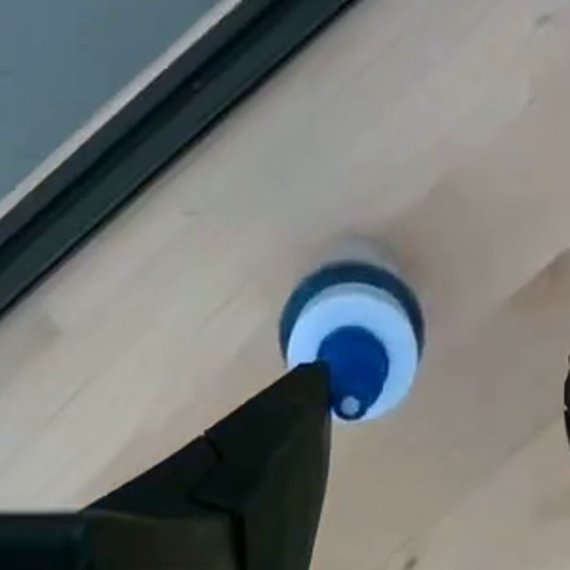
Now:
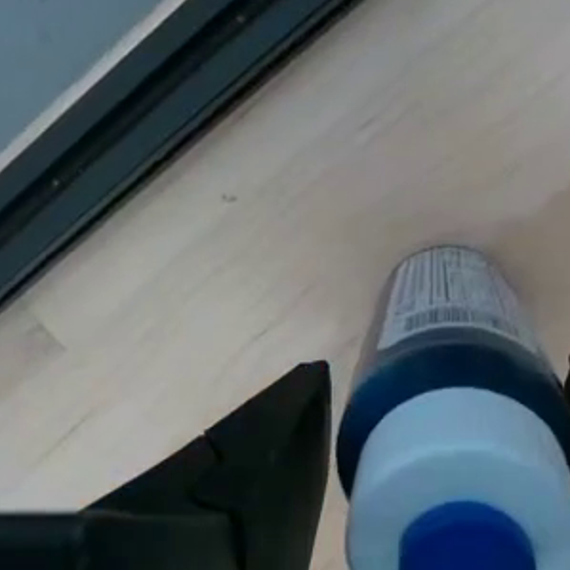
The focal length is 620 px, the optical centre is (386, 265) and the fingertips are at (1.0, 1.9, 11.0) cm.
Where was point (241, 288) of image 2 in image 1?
[201, 276]
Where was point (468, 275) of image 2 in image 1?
[366, 256]
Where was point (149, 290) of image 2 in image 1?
[131, 283]
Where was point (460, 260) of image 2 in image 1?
[359, 246]
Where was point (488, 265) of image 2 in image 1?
[380, 248]
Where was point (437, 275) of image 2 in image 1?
[344, 258]
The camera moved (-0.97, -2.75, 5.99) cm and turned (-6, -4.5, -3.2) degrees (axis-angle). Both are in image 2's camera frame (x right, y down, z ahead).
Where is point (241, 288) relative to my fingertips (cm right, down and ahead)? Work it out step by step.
Match in image 1: (201, 276)
Lens distortion: small
Corrected for the turn = (201, 276) rotated by (6, 4.5, 3.2) degrees = (254, 203)
Disparity in y = 203 − 288 = -85 px
Pixels from centre = 203 − 265 = -62 px
Depth = (focal length × move down − pixels from centre × move ahead) ÷ disparity = (620 × (-2.75) − (-62) × 5.99) ÷ (-85) = (-1705 − (-371.38)) ÷ (-85) = -1333.62 ÷ (-85) = 15.7 cm
Right of the camera = (x − centre x) × depth ÷ focal length = (241 − 386) × 15.7 ÷ 620 = -3.7 cm
Down from the camera = (y − centre y) × depth ÷ focal length = (288 − 265) × 15.7 ÷ 620 = 0.6 cm
Offset = (right, down, depth) − fingertips = (-3.7, 0.6, 15.7) − (1.0, 1.9, 11.0) = (-4.7, -1.3, 4.7) cm
Would closing now pinch that exact spot? no
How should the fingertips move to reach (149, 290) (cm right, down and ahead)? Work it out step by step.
Match in image 1: (131, 283)
Lens distortion: small
Corrected for the turn = (131, 283) rotated by (6, 4.5, 3.2) degrees = (187, 206)
Disparity in y = 206 − 290 = -84 px
Pixels from centre = 206 − 265 = -59 px
Depth = (focal length × move down − pixels from centre × move ahead) ÷ disparity = (620 × (-2.75) − (-59) × 5.99) ÷ (-84) = (-1705 − (-353.41)) ÷ (-84) = -1351.59 ÷ (-84) = 16.1 cm
Right of the camera = (x − centre x) × depth ÷ focal length = (149 − 386) × 16.1 ÷ 620 = -6.2 cm
Down from the camera = (y − centre y) × depth ÷ focal length = (290 − 265) × 16.1 ÷ 620 = 0.6 cm
Offset = (right, down, depth) − fingertips = (-6.2, 0.6, 16.1) − (1.0, 1.9, 11.0) = (-7.2, -1.3, 5.1) cm
Would closing now pinch that exact spot? no
